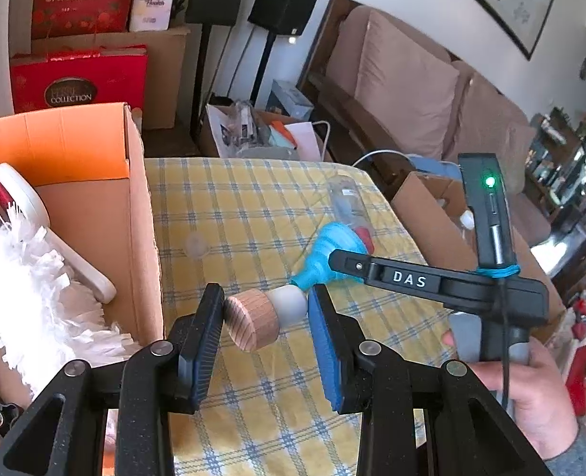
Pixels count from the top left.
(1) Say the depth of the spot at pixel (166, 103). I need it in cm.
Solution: 63.5cm
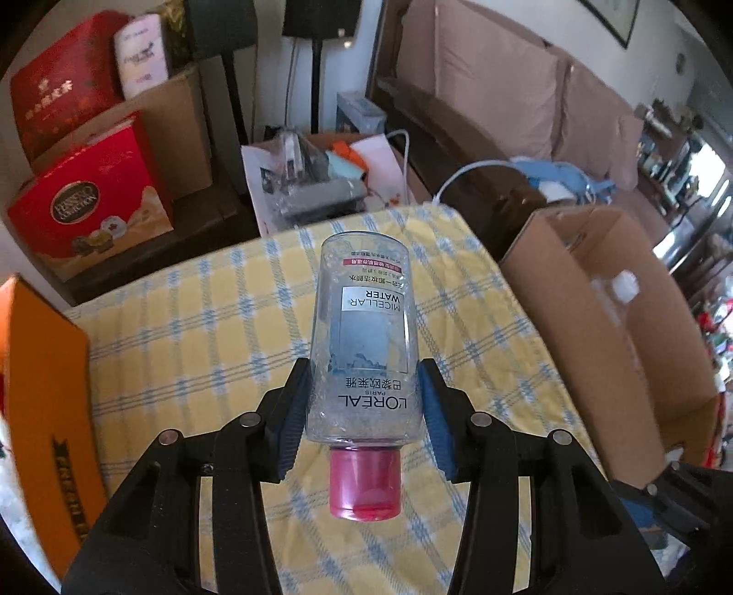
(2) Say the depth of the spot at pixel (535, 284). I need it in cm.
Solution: 22.4cm
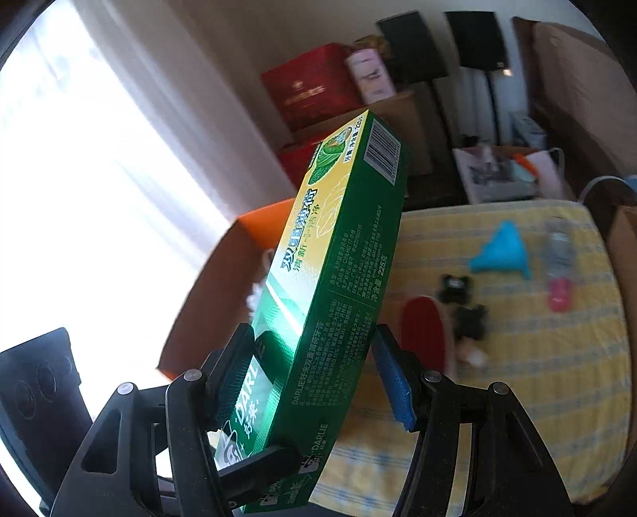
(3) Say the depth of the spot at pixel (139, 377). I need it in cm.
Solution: 41.6cm
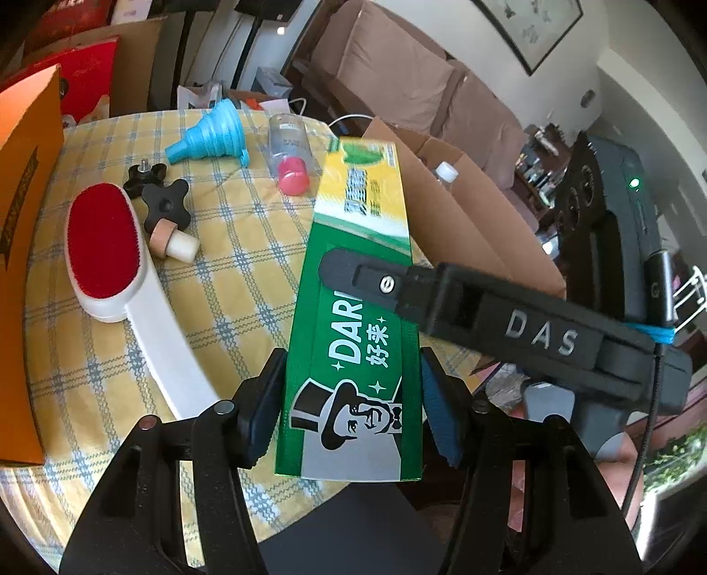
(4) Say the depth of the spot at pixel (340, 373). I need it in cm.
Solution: 10.3cm
